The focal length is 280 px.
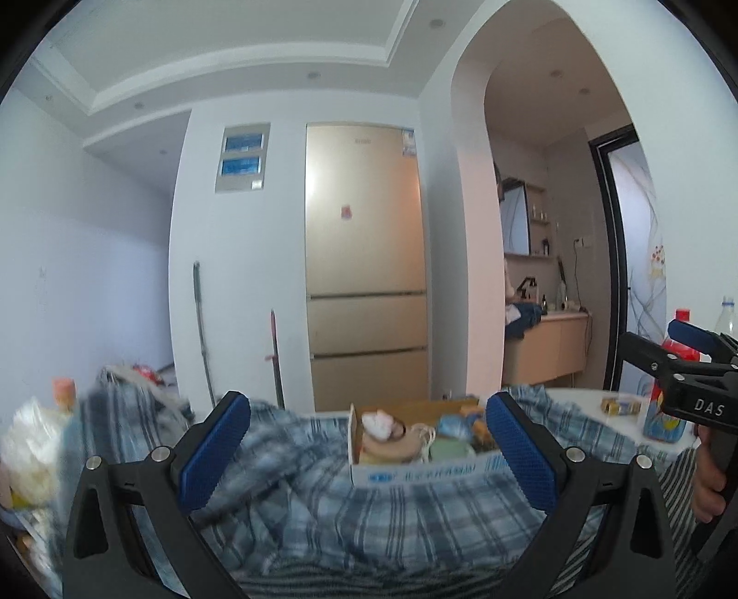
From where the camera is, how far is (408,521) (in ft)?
0.787

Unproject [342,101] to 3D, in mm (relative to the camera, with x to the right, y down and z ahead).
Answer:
(-188, -1497, 1617)

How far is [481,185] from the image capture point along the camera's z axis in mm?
1353

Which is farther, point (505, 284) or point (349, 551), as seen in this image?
point (505, 284)

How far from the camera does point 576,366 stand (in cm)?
156.4

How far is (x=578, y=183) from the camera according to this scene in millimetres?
1649

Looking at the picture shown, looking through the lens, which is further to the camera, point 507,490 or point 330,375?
point 330,375

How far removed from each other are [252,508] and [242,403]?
0.229 m

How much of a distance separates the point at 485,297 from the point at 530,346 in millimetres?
430

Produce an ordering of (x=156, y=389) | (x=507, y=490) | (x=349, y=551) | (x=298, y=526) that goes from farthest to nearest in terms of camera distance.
1. (x=156, y=389)
2. (x=507, y=490)
3. (x=298, y=526)
4. (x=349, y=551)

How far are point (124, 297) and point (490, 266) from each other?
3.420 metres

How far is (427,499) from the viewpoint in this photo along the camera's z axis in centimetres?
27.6

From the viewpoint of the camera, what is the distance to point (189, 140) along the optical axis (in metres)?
1.424

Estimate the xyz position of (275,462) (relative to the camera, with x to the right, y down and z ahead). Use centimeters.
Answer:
(-12.3, 20.1, 32.3)

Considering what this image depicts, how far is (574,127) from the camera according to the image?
1486 mm

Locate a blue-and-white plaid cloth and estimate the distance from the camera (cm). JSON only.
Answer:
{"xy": [369, 512], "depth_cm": 26.1}

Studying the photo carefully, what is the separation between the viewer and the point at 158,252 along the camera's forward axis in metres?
2.867

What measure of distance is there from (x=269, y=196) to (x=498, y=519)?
180.9 centimetres

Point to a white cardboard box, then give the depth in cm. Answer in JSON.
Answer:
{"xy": [415, 472], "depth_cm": 30.2}

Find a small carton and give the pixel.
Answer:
(621, 406)
